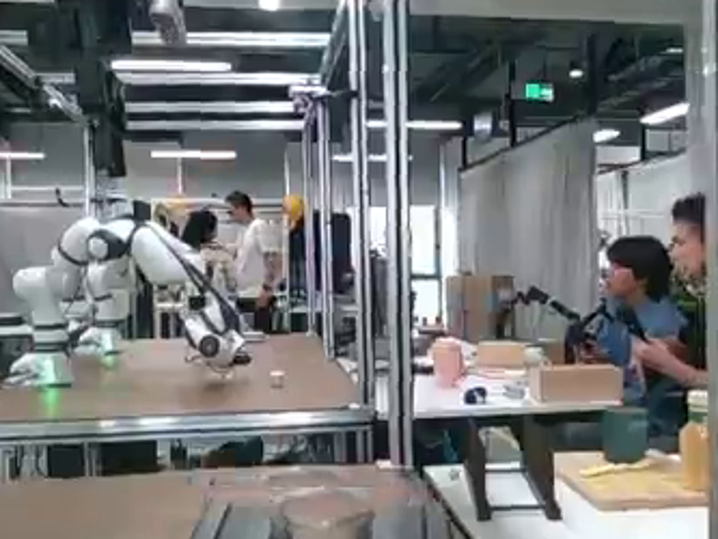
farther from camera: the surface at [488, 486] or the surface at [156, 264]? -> The surface at [156, 264], by depth.
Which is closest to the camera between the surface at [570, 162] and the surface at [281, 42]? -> Should be the surface at [281, 42].
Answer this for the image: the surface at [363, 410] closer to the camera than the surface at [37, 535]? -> No
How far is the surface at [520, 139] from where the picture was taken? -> Maybe 6.65 m.
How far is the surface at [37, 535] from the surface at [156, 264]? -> approx 1.52 m
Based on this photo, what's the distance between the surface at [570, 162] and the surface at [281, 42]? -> They're about 4.13 m apart.
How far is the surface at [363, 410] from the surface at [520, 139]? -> Straight line: 4.75 m.
